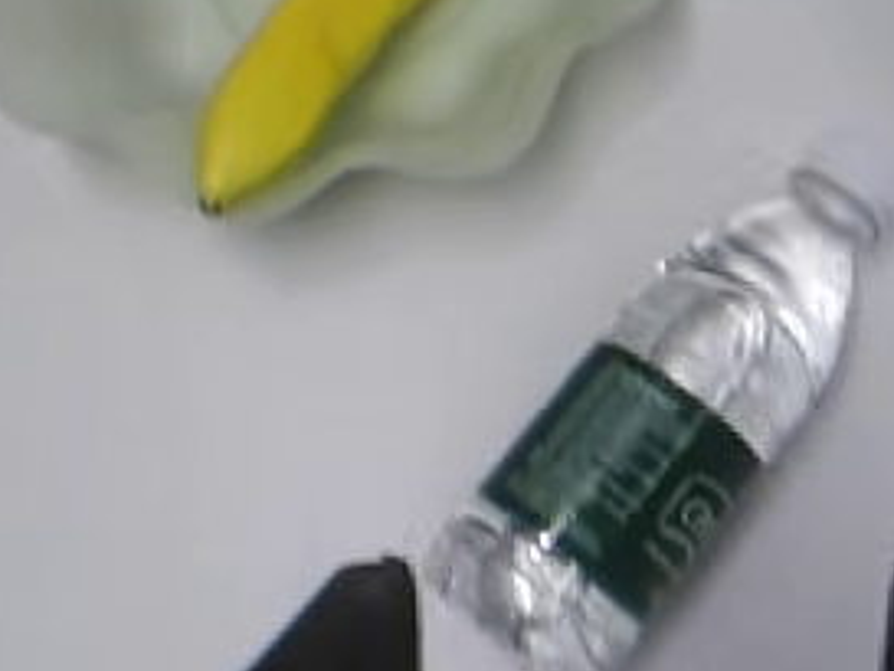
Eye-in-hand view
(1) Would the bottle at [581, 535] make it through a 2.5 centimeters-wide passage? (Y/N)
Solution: N.
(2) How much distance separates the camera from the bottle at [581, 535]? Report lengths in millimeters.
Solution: Approx. 409 millimeters.
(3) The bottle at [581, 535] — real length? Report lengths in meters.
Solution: Approx. 0.172 meters.
